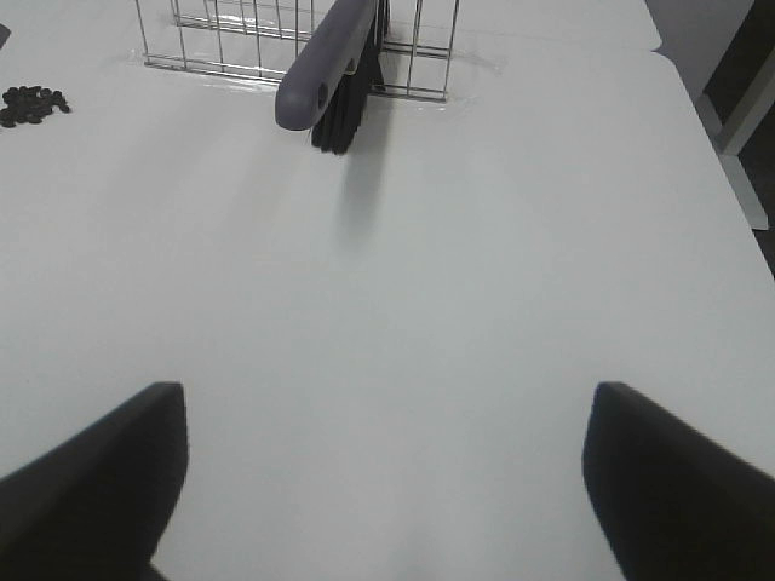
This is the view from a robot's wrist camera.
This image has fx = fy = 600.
Q1. In the direction the gripper is pointing, how far off is the brush at x=333, y=73? A rough figure will do. Say it as you would aloud.
A1. Thirty-one centimetres.

Q2. In which lateral direction, left or right, does the brush at x=333, y=73 sit relative to the gripper?
A2. Left.

Q3. How far up or down in the gripper frame must the TCP shift to be aligned with the brush at x=333, y=73? A rough figure will do. Say it as you would aloud.
A3. Up five centimetres.

